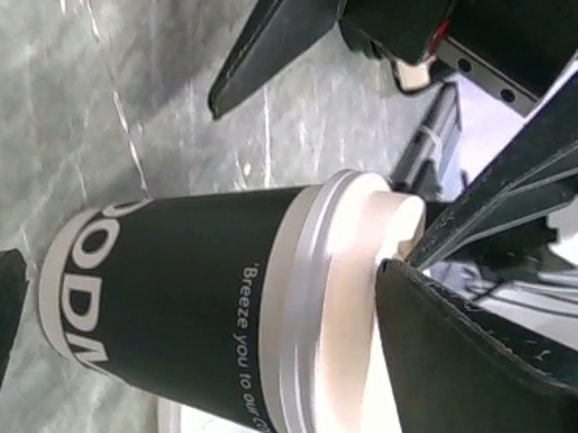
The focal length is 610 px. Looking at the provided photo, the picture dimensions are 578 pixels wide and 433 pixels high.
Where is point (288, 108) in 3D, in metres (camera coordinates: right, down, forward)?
(-0.001, -0.068, 0.387)

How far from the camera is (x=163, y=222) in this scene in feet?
0.63

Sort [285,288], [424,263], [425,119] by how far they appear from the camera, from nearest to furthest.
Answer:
[285,288]
[424,263]
[425,119]

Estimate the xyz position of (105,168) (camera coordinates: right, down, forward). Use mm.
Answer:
(-73, -19, 238)

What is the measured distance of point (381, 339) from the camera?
14.9 centimetres

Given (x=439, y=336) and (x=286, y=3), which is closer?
(x=439, y=336)

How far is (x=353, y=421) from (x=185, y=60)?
0.612 ft

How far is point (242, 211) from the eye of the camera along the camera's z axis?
181 millimetres

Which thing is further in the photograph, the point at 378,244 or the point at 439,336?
the point at 378,244

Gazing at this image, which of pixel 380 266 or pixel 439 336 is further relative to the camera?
pixel 380 266

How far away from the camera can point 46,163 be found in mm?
210

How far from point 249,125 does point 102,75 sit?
121 mm

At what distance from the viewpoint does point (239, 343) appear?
0.532ft

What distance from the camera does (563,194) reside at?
0.22 metres

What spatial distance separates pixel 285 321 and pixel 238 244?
1.12 inches

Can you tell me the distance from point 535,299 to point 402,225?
33.78 inches

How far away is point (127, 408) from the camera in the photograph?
0.26 m

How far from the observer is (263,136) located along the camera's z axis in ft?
1.18

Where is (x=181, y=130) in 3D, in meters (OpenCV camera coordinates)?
(-0.051, -0.041, 0.284)

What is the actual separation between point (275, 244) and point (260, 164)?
199mm

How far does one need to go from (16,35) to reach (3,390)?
12.0 centimetres

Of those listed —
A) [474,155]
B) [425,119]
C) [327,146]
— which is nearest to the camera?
[327,146]

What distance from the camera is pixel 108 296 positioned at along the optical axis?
19.0 centimetres
